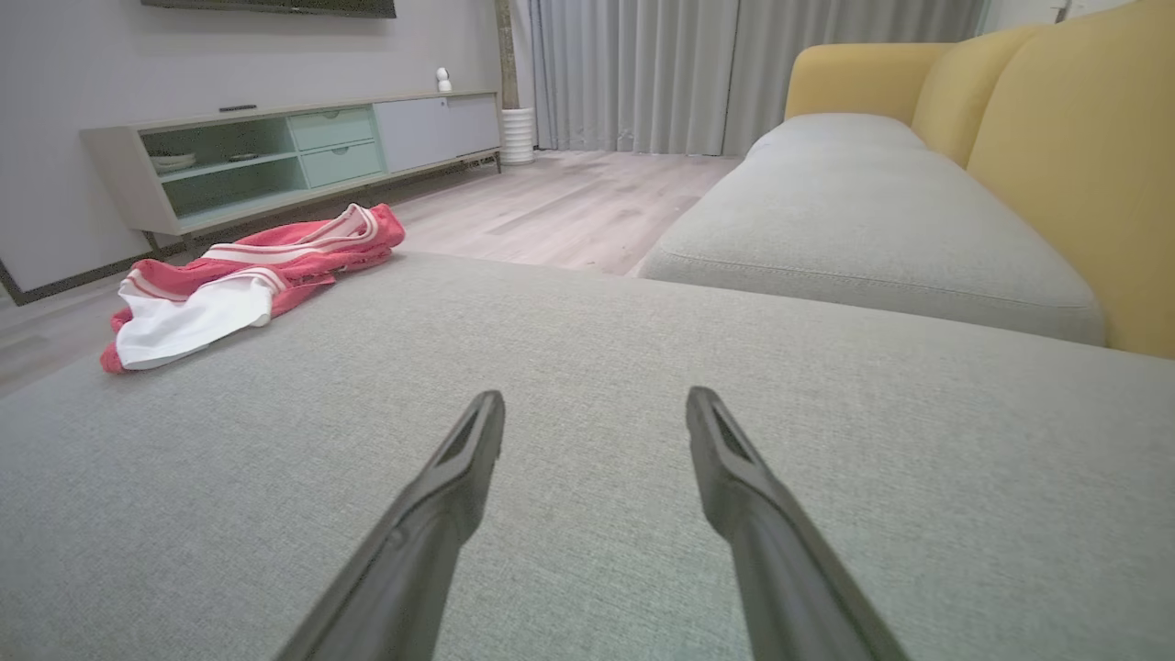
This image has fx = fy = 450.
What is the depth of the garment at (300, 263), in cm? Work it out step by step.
True size ≈ 29.0 cm
Edge pixels: (112, 326), (402, 229)
Size in pixels = √((402 − 112)² + (326 − 229)²) = 306 px
Depth = focal length × true size ÷ size in pixels = 450 × 29.0 ÷ 306 = 42.6 cm
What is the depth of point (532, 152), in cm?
362.8
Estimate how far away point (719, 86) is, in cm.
333.2
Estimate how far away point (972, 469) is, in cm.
21.4
